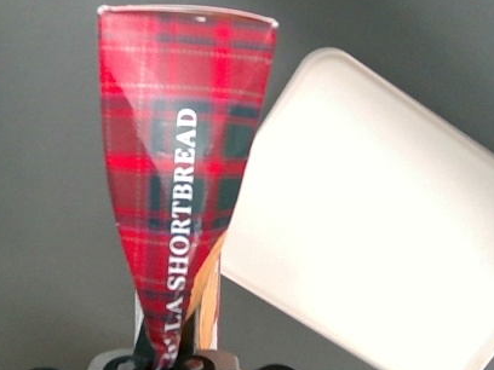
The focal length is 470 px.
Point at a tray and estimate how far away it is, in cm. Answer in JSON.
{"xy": [392, 230], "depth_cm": 51.7}
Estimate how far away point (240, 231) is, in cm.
51.0
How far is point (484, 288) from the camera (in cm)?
53.3
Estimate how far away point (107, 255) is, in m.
0.511
